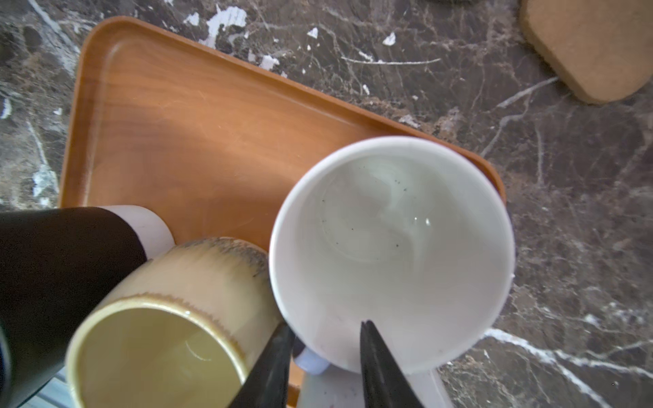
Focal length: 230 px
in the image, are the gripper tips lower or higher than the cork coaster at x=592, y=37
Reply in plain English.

In the image, the gripper tips appear lower than the cork coaster at x=592, y=37.

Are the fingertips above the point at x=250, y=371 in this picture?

Yes.

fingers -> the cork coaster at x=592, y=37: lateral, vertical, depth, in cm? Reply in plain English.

The arm brings its fingertips to the cork coaster by translating the gripper 16.6 cm right, 11.0 cm up and 10.4 cm forward.

